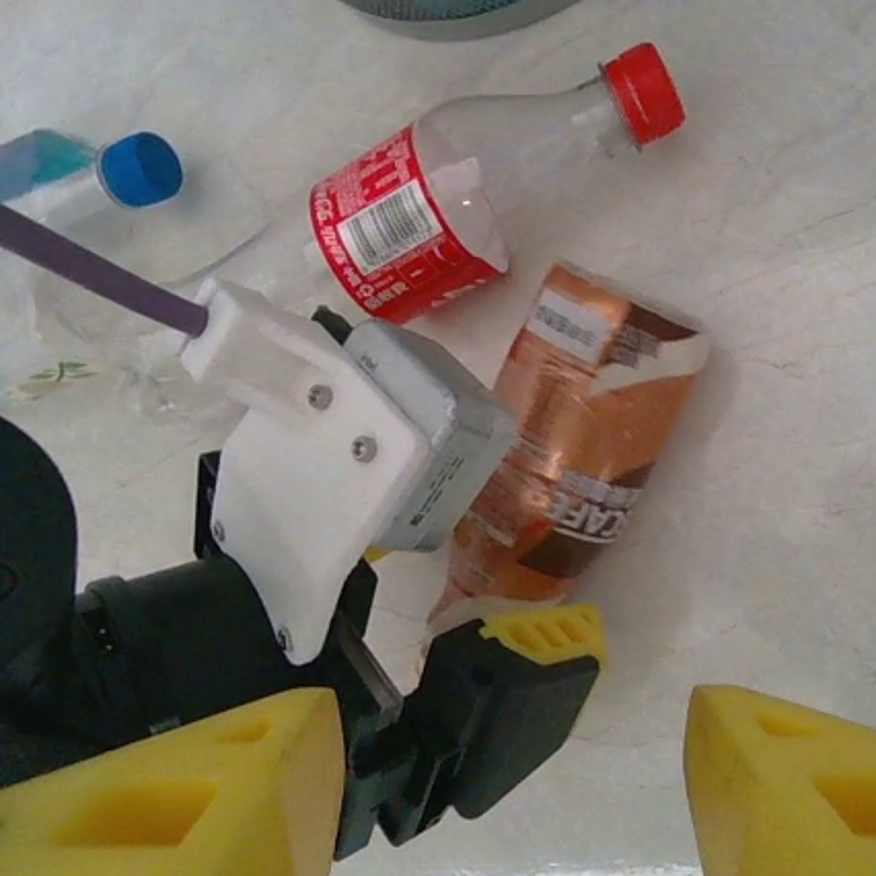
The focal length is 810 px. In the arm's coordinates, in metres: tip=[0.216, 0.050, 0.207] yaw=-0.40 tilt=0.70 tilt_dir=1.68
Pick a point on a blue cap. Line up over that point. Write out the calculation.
Blue cap: pixel (140, 169)
Spot straight below the gripper: (732, 597)
Gap right in the picture ≈ -0.241 m
Gap up in the picture ≈ 0.185 m
Picture right, in the arm's axes = (cos(yaw), sin(yaw)) = (cos(-0.40), sin(-0.40)) = (0.921, -0.389)
Picture up, in the arm's axes = (-sin(yaw), cos(yaw)) = (0.389, 0.921)
Move = gap right × picture right + gap up × picture up = -0.241 × (0.921, -0.389) + 0.185 × (0.389, 0.921) = (-0.150, 0.264) m
Goal = tip + move = (0.216, 0.050) + (-0.150, 0.264) = (0.066, 0.314) m
Length of the move = √((-0.150)² + 0.264²) = 0.304 m
Lined up already (within 0.02 m)? 0.304 ≥ 0.02, so no
